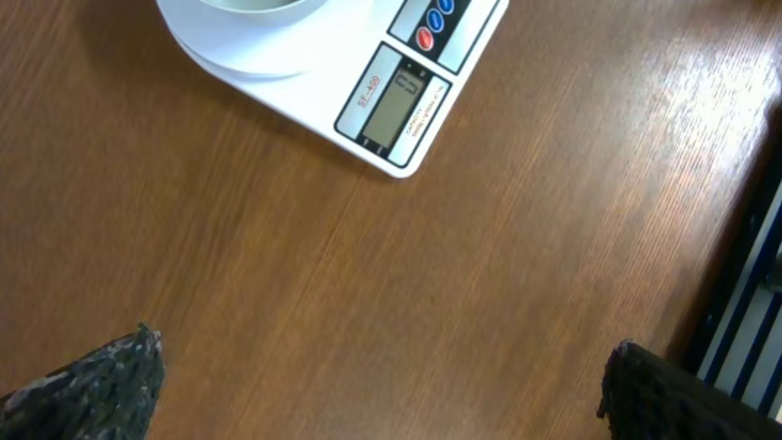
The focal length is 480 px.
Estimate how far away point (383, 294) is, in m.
0.328
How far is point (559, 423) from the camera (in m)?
0.326
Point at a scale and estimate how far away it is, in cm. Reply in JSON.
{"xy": [358, 70], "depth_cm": 31.2}
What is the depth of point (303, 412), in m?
0.323
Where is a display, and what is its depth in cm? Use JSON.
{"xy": [405, 88], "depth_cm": 31.7}
